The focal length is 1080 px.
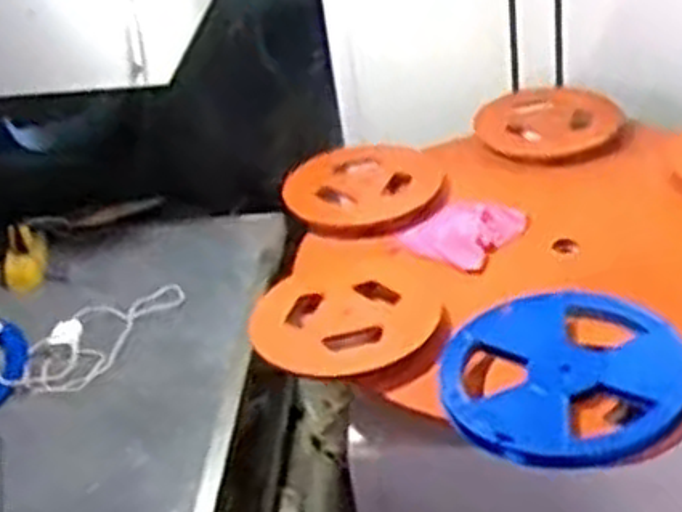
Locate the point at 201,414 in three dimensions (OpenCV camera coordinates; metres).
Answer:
(-0.188, 0.216, 1.485)

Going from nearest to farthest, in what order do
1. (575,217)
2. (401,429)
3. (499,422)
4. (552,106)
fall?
(499,422), (401,429), (575,217), (552,106)

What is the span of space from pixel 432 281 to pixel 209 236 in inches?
21.09

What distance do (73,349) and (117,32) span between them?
516 mm

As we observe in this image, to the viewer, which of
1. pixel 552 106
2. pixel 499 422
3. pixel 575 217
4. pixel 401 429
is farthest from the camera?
pixel 552 106

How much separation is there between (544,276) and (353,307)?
0.30m

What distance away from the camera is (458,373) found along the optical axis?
1.39 metres

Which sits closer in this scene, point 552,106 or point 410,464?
point 410,464

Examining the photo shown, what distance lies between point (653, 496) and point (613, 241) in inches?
15.75

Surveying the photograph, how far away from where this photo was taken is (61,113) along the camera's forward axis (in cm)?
245.5

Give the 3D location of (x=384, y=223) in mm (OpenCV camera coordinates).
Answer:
(73, -54, 1813)

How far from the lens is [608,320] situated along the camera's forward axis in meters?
1.41

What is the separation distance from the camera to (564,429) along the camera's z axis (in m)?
1.26

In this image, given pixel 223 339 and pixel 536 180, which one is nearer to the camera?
pixel 223 339

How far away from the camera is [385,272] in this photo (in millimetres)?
1623

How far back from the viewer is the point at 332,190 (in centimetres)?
187.6

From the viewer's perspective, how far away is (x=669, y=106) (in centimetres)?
207.5

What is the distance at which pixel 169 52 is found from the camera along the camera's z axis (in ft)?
5.55

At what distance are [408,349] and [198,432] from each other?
0.31m

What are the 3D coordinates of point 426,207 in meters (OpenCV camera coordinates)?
(0.139, -0.079, 1.762)

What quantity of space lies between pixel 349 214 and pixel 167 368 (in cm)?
41.3

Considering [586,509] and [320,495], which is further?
[320,495]

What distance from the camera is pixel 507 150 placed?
189.4 centimetres
